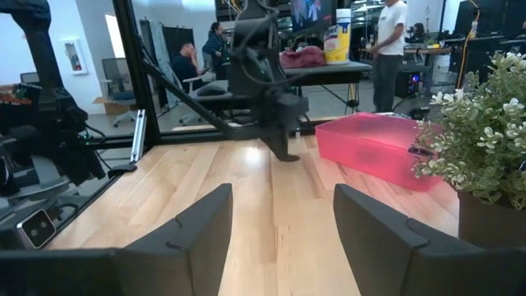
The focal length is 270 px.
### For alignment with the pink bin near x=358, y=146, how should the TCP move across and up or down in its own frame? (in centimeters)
Move the gripper 17.5 centimeters right and 11.6 centimeters down.

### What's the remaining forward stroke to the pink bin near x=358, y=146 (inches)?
Something like 15.0 inches.

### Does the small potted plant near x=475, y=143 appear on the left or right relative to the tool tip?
The small potted plant near x=475, y=143? right.

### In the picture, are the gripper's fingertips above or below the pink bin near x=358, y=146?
In the picture, the gripper's fingertips are below the pink bin near x=358, y=146.

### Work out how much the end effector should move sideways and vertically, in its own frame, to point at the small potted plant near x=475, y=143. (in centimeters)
Move 18.6 centimeters right and 2.4 centimeters down.

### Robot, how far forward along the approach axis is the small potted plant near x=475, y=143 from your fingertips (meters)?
0.133 meters in the pointing direction.

